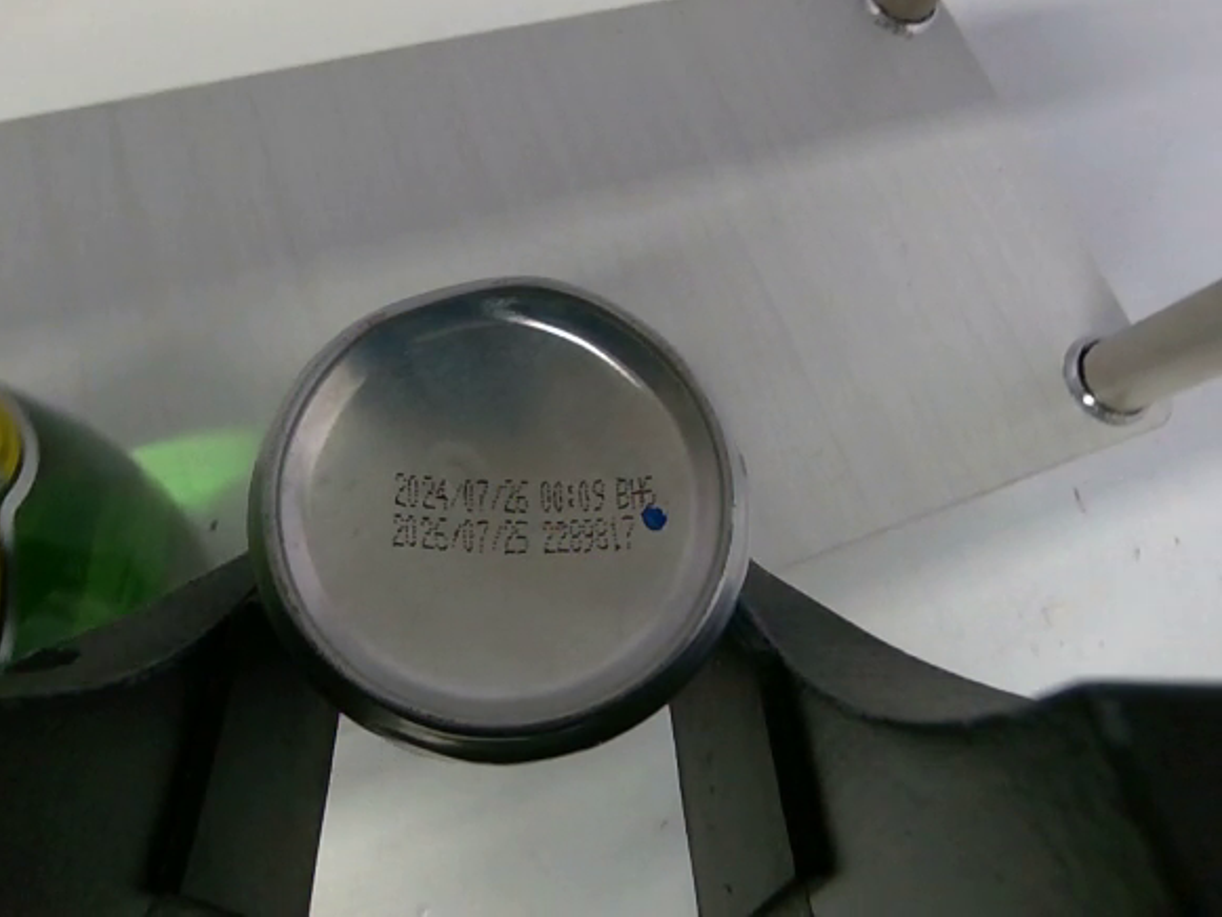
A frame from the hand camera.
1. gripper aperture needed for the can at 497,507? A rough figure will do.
52mm.
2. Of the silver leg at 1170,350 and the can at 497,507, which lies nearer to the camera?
The can.
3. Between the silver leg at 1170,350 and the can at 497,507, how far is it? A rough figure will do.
237mm.
